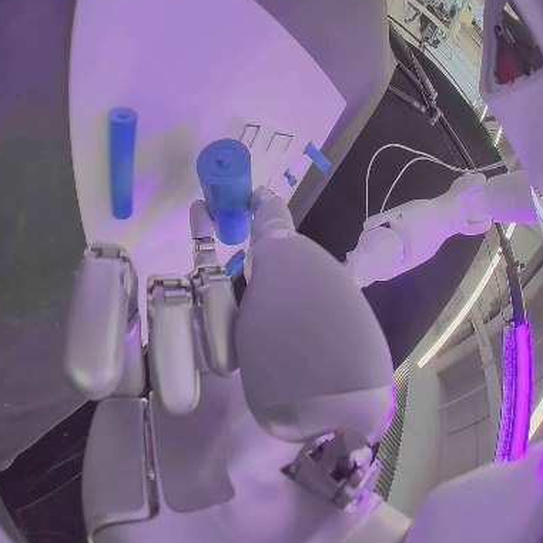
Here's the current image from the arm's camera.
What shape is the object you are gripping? It is a cylinder with a round, flat end.
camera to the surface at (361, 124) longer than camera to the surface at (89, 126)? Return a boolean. true
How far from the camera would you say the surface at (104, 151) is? Around 6.6cm.
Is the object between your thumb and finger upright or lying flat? Upright
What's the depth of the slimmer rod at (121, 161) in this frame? About 6.6cm from the camera.
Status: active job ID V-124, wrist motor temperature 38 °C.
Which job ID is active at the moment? The active job ID is V-124.
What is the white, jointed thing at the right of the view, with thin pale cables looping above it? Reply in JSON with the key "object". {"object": "robot arm"}
